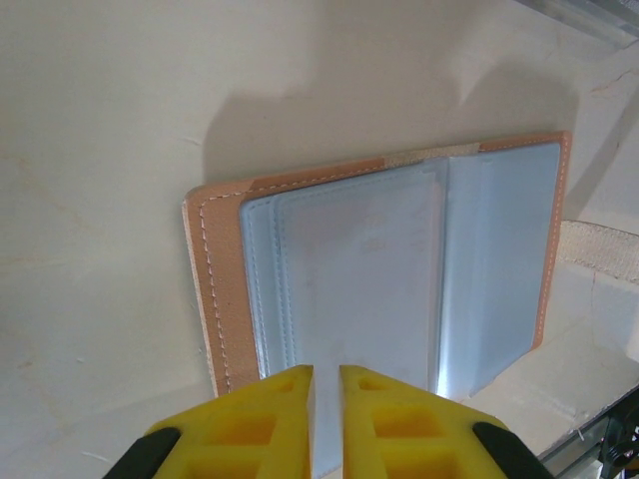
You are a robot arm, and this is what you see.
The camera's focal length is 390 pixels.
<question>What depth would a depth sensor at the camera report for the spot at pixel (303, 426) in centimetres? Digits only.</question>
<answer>6.6</answer>
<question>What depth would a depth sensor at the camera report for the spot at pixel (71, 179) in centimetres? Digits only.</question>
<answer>7.8</answer>
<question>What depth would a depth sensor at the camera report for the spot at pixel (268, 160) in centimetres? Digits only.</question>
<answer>9.9</answer>
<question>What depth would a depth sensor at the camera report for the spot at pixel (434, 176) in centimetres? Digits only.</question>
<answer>12.0</answer>
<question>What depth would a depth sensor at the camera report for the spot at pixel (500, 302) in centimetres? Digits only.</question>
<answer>15.6</answer>
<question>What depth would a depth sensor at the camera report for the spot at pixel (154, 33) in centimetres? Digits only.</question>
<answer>7.9</answer>
